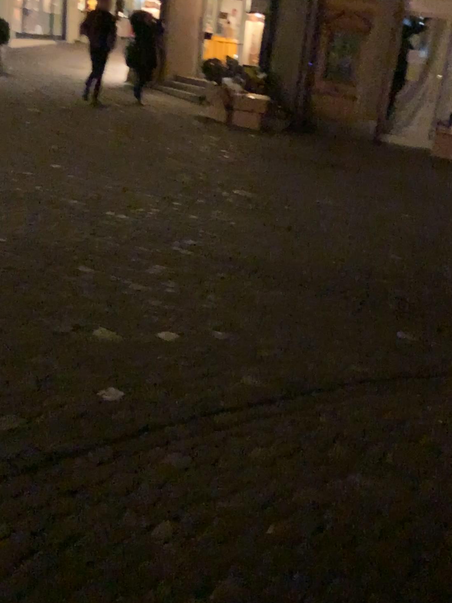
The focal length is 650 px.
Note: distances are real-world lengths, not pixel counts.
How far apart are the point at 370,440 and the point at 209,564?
0.98m

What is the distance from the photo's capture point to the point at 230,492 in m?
2.18

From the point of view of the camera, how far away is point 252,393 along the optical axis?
283 cm

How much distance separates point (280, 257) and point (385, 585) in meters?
3.03

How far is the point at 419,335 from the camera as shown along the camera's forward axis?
371cm

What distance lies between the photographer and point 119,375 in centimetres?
282

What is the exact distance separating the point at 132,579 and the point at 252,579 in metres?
0.33

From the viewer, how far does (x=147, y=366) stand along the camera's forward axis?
9.59ft

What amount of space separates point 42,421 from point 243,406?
31.8 inches

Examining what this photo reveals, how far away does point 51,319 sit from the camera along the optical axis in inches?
126

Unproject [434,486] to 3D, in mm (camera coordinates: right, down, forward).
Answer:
(739, 654, 2329)

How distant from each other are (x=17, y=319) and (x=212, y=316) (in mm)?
1004

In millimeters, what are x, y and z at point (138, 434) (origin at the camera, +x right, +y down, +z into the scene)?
(-325, 490, 2440)

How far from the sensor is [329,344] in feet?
11.3

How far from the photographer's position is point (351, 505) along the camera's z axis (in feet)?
7.17

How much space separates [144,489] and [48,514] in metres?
0.31

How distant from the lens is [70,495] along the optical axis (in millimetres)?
2078

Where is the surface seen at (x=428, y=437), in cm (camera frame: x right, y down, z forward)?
(82, 55, 266)
